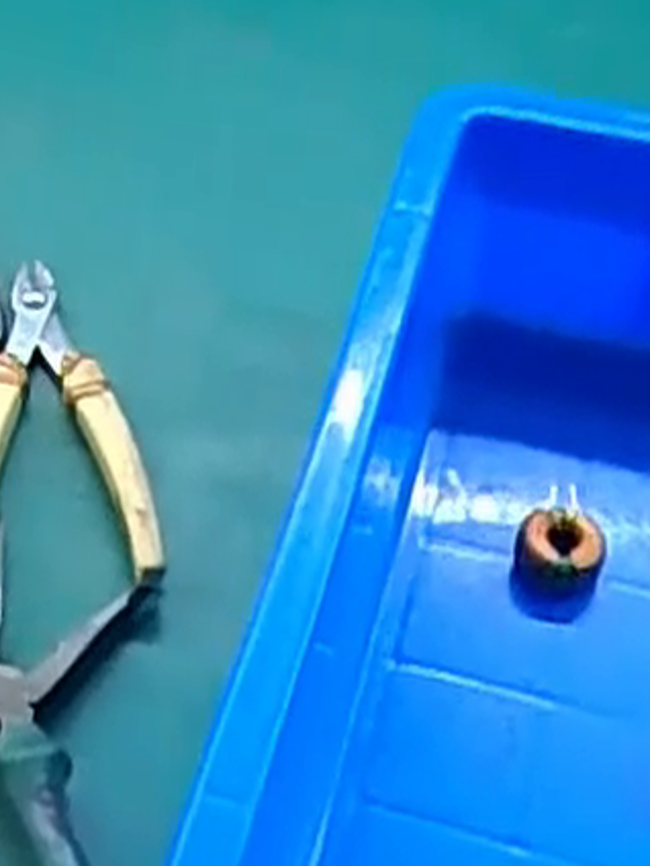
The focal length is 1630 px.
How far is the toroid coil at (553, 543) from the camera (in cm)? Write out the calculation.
Edges: (513, 547), (607, 547)
Real size ~ 2.5 cm
Apparent size = 607 - 513 = 94 px
Distance = focal length * real size / apparent size = 1630 * 2.5 / 94 = 43.4 cm
